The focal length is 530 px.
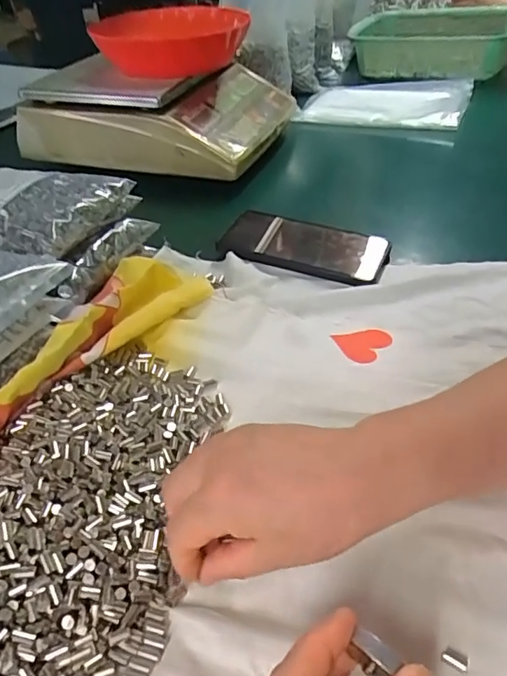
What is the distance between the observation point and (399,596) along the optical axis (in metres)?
0.274

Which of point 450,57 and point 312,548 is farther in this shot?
point 450,57

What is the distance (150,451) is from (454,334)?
0.837 ft

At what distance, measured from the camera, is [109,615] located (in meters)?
0.265

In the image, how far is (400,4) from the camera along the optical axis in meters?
1.429

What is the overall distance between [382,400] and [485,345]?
10.4 centimetres

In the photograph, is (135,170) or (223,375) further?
(135,170)

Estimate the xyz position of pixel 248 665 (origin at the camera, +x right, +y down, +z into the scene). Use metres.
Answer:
(-0.003, 0.157, 0.250)

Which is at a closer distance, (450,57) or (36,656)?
(36,656)

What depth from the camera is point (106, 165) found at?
2.300ft

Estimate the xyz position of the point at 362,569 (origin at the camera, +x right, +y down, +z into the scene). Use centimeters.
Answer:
(5.9, 12.6, 28.5)

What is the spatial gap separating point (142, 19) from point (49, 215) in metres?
0.493

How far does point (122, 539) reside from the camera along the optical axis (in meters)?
0.292

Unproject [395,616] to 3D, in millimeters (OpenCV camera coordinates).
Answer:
(71, 141, 266)

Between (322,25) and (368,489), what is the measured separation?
3.259 feet

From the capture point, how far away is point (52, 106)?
2.181ft

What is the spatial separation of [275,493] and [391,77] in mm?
966

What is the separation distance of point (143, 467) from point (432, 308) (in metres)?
0.276

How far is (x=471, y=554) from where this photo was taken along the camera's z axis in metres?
0.289

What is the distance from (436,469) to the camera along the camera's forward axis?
0.245 metres

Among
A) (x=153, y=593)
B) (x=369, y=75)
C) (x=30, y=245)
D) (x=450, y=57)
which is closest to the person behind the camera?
(x=153, y=593)

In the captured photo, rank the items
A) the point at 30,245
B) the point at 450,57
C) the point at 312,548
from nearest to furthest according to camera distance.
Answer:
the point at 312,548, the point at 30,245, the point at 450,57

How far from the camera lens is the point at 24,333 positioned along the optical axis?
0.371 metres
